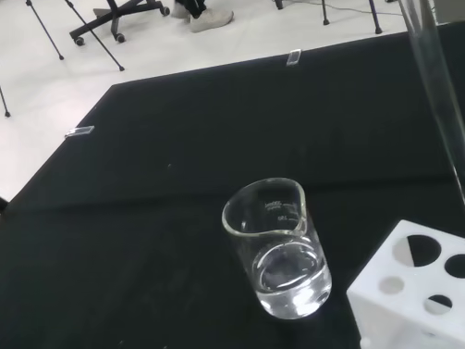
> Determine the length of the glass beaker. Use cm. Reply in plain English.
11.4cm end to end.
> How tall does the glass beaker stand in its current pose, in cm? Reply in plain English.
I'd say 9.7cm.
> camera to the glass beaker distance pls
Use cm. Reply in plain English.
Approximately 48.6cm.
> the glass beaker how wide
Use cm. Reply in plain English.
6.2cm or so.
